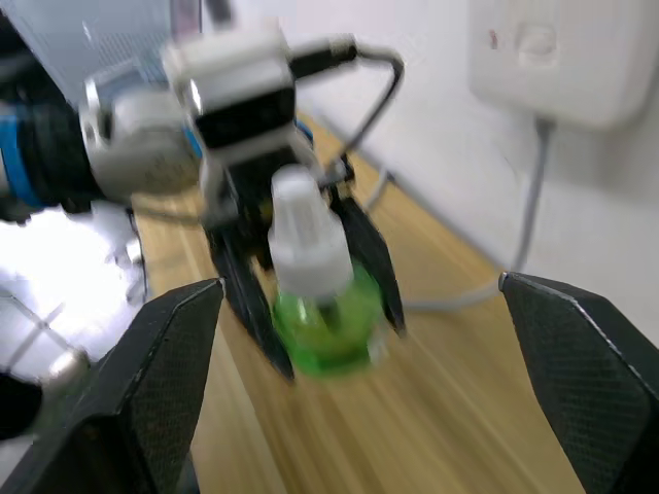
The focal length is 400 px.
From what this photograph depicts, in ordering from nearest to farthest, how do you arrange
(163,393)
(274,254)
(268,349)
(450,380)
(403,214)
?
(163,393) → (274,254) → (268,349) → (450,380) → (403,214)

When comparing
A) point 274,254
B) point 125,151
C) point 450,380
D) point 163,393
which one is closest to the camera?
point 163,393

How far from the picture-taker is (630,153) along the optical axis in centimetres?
21.3

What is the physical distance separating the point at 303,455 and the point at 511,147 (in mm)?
270

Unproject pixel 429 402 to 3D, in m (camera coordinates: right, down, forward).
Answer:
(0.072, 0.115, 0.290)

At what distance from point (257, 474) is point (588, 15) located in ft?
1.089

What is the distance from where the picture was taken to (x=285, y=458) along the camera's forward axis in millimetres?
286

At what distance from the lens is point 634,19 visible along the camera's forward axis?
165mm

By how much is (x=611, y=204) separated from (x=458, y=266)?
14.8 cm

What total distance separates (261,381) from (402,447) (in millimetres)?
125

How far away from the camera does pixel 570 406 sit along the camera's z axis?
0.075 metres

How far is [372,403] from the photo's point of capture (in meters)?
0.299

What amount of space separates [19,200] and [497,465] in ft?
1.125

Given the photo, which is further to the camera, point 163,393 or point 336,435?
point 336,435

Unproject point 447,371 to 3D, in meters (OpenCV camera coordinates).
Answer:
(0.089, 0.096, 0.304)

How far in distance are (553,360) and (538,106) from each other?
187 mm

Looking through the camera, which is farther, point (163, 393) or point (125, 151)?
point (125, 151)

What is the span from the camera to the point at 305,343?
15.1cm

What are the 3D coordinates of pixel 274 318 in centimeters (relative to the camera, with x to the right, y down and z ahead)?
(-2.2, 3.0, 16.1)

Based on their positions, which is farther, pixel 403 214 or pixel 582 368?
pixel 403 214

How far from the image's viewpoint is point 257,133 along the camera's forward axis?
0.561 feet

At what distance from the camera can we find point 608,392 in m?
0.066

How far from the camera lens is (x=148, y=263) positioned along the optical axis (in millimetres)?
483
